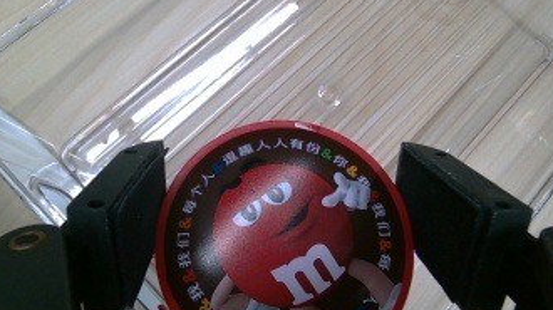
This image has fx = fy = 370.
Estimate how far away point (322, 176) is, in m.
0.081
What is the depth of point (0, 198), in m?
0.179
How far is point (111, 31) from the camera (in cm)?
20.4
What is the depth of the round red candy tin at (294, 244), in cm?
7.9
